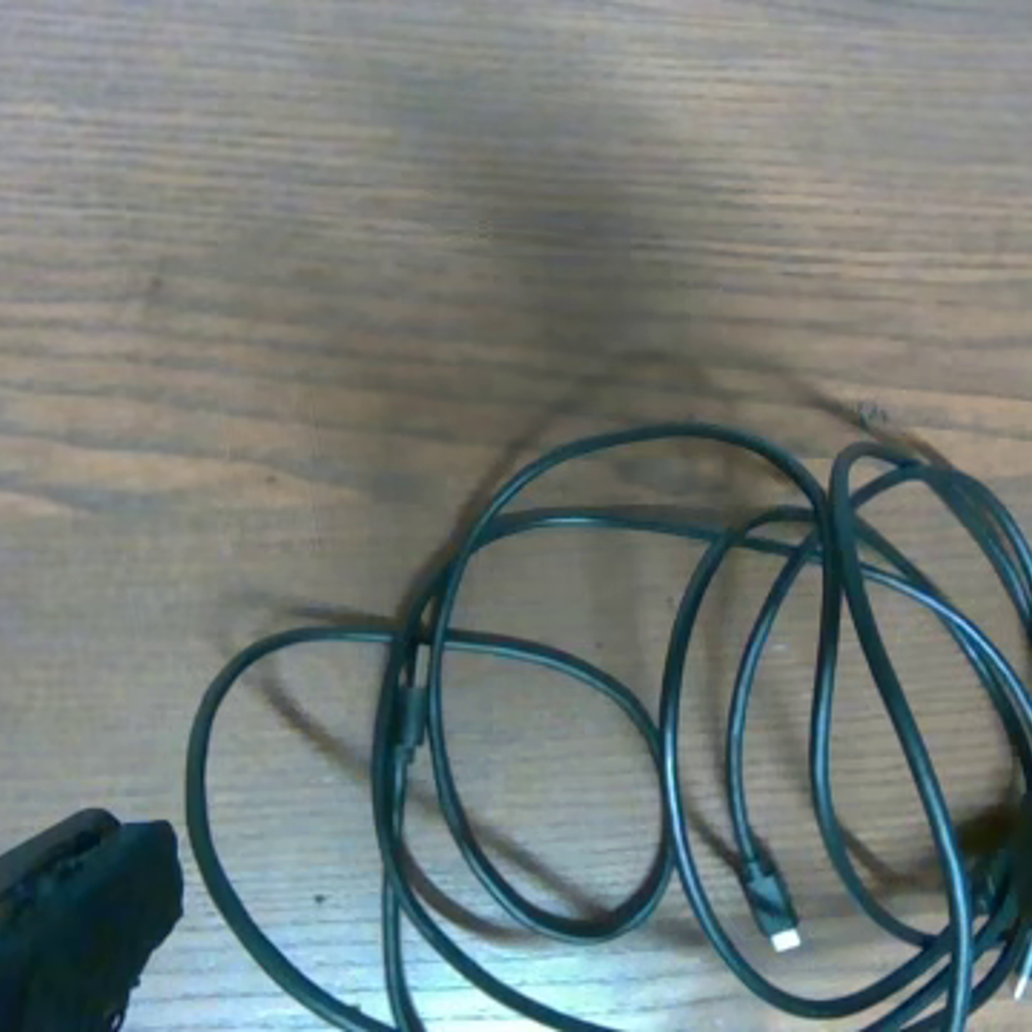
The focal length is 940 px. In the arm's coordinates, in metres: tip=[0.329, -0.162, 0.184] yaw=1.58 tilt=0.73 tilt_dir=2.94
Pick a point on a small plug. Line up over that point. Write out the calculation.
Small plug: at (766, 890)
Spot straight below the gripper: (470, 790)
Error right in the image ≈ 0.089 m
Error up in the image ≈ -0.028 m
Image right, in the arm's axes = (cos(yaw), sin(yaw)) = (cos(1.58), sin(1.58)) = (-0.009, 1.000)
Image up, in the arm's axes = (-sin(yaw), cos(yaw)) = (-1.000, -0.009)
Move = error right × image right + error up × image up = 0.089 × (-0.009, 1.000) + (-0.028) × (-1.000, -0.009) = (0.027, 0.089) m
Goal = tip + move = (0.329, -0.162) + (0.027, 0.089) = (0.356, -0.073) m
Distance to move = √(0.027² + 0.089²) = 0.093 m
Lined up before the move (within 0.02 m)? 0.093 ≥ 0.02, so no
